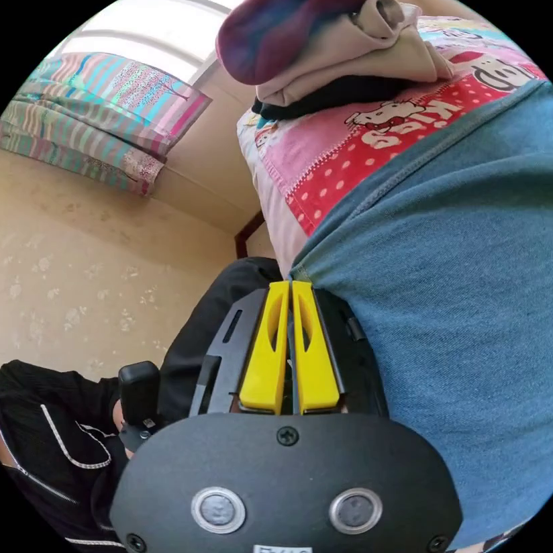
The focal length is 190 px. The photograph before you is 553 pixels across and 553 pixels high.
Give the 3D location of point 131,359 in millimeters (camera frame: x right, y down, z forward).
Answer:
(-593, 319, 592)

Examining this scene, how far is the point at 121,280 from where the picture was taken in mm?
722

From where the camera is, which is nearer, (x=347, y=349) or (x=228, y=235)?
(x=347, y=349)

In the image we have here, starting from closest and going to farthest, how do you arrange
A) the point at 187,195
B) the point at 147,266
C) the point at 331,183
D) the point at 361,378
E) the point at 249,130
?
1. the point at 361,378
2. the point at 331,183
3. the point at 249,130
4. the point at 147,266
5. the point at 187,195

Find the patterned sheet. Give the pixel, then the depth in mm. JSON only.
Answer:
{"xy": [368, 163], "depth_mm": 132}

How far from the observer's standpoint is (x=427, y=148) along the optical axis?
0.284 ft

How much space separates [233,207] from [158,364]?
1.191 metres

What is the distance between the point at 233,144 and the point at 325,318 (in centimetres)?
128.7

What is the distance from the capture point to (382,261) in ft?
0.313

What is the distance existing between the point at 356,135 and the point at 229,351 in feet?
0.704

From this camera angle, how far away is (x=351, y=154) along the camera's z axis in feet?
0.489

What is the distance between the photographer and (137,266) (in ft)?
2.710

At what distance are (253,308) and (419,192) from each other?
113 millimetres

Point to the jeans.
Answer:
(474, 311)

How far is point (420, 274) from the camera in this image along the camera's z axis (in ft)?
0.259

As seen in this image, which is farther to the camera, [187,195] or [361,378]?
[187,195]

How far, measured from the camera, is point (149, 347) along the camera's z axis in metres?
0.682

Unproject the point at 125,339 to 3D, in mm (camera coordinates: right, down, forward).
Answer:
(-628, 243, 613)

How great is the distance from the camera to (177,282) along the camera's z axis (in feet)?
3.231
